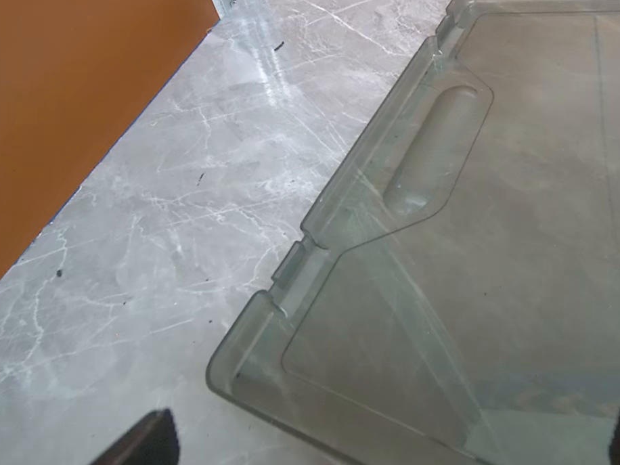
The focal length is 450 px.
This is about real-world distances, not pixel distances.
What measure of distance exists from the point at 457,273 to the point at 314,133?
0.413ft

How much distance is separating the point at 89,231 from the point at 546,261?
9.37 inches

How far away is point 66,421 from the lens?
0.213m

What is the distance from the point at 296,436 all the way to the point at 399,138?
148 mm

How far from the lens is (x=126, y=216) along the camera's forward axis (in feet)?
0.908

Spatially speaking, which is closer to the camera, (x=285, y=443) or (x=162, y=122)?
(x=285, y=443)

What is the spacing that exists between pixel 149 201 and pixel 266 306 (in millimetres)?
113

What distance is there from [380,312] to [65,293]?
0.519ft

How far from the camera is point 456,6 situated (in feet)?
0.982

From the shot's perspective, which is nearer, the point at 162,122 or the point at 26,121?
the point at 26,121

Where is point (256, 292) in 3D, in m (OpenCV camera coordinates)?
(-0.021, 0.023, 0.206)

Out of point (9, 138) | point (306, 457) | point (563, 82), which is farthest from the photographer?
point (9, 138)

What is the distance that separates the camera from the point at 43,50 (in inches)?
11.91

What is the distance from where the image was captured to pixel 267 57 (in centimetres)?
34.2

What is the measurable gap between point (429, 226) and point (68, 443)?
0.166 m

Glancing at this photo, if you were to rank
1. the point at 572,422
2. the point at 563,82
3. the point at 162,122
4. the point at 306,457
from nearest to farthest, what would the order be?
the point at 572,422
the point at 306,457
the point at 563,82
the point at 162,122

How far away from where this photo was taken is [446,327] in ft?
0.599

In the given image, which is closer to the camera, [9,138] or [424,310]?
[424,310]

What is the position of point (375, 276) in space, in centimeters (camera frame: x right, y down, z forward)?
(3.0, 1.8, 20.5)

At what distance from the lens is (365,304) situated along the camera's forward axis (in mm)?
199

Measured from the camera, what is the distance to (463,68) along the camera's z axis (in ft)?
0.889

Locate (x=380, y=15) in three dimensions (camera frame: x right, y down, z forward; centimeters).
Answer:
(5.5, -15.9, 34.0)

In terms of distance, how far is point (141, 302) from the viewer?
0.238m
